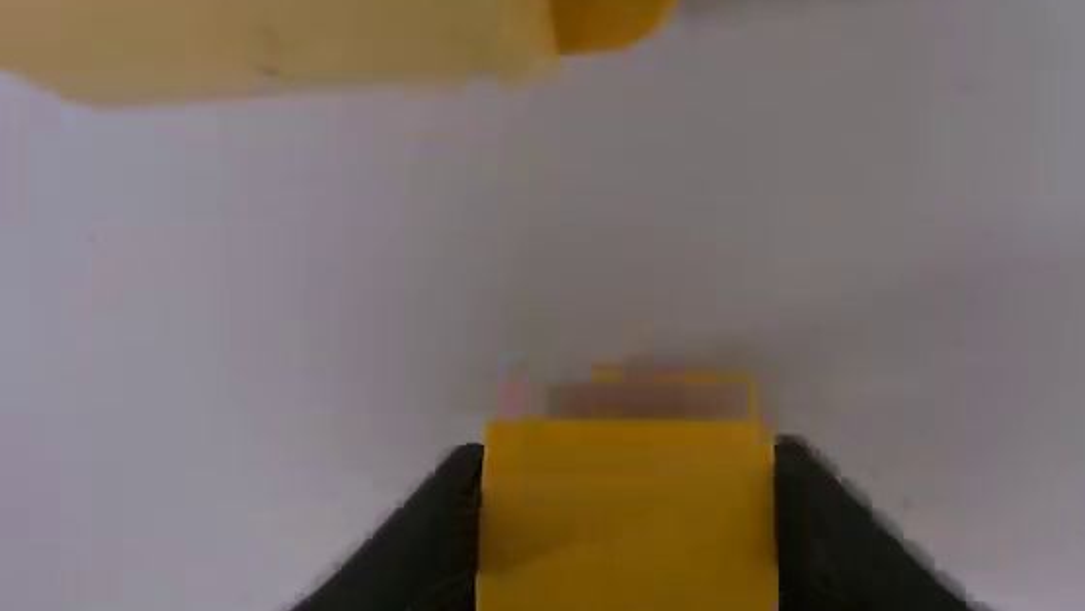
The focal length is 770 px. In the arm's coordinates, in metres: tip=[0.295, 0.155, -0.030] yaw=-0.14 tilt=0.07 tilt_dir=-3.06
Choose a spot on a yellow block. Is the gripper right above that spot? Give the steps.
Yellow block: pixel (627, 565)
Spot straight below the gripper: (630, 484)
Offset right in the picture ≈ 0.000 m
Offset up in the picture ≈ 0.005 m (measured in the arm's xy plane; from this camera angle, the point appears below the landing spot)
Picture right, in the arm's axes = (cos(yaw), sin(yaw)) = (cos(-0.14), sin(-0.14)) = (0.990, -0.140)
Picture up, in the arm's axes = (-sin(yaw), cos(yaw)) = (0.140, 0.990)
Move = offset right * picture right + offset up * picture up = 0.000 * (0.990, -0.140) + 0.005 * (0.140, 0.990) = (0.001, 0.005) m
New position = tip + move = (0.295, 0.155) + (0.001, 0.005) = (0.296, 0.160) m
Distance to move = sqrt(0.001^2 + 0.005^2) = 0.005 m
Lined up (within 0.02 m)? 0.005 < 0.02, so yes
